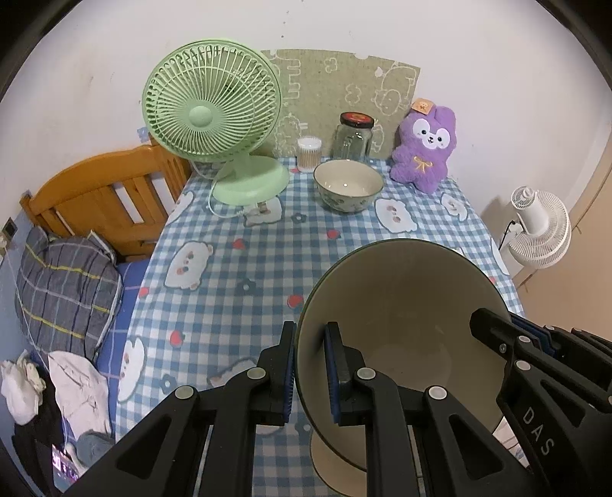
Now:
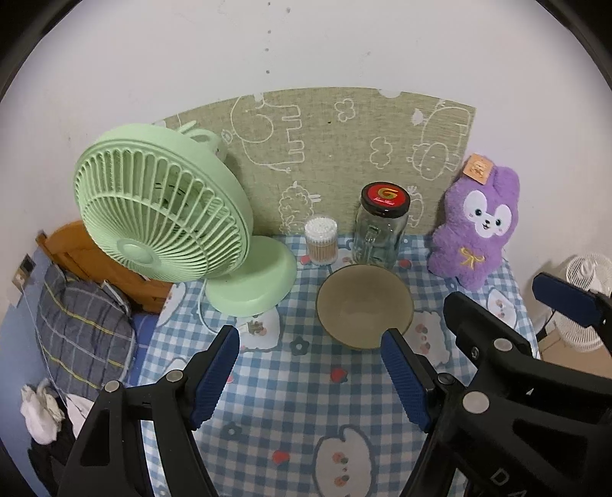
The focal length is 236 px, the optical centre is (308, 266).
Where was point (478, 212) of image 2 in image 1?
[424, 132]
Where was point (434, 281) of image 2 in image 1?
[396, 185]
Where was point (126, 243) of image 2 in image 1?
[196, 106]
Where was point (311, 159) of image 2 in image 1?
[303, 96]
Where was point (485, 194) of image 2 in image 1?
[428, 121]
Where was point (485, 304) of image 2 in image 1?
[439, 202]
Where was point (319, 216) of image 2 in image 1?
[307, 136]
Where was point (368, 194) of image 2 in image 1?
[345, 116]
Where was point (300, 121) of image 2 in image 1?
[299, 70]
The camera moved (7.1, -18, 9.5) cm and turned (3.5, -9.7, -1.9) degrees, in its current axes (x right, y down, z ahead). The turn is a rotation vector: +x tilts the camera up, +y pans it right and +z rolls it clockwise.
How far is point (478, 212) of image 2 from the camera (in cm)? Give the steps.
In image 1: (424, 132)
Lens distortion: too large to triangulate
Estimated depth ≈ 28.5 cm
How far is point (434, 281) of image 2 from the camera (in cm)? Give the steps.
In image 1: (396, 185)
Lens distortion: too large to triangulate
Estimated depth ≈ 37.8 cm
